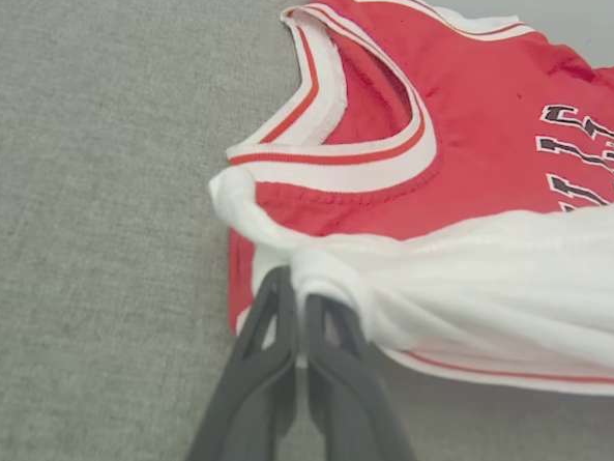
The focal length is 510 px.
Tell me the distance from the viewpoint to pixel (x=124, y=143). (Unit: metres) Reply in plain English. The z-distance from the camera to pixel (x=124, y=143) is 0.192 metres.
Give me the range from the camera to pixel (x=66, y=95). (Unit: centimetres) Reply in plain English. From the viewpoint of this photo, pixel (x=66, y=95) is 20.1 centimetres away.
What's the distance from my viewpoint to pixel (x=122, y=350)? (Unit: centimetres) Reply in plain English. The estimated depth of pixel (x=122, y=350) from the camera is 14.2 centimetres.
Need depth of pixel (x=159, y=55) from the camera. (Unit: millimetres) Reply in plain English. Looking through the camera, pixel (x=159, y=55) is about 235 millimetres away.
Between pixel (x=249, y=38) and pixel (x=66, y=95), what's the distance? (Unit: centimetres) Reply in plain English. The direct distance between pixel (x=249, y=38) and pixel (x=66, y=95) works out to 10.2 centimetres.
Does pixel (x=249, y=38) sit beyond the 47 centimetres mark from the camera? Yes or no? No
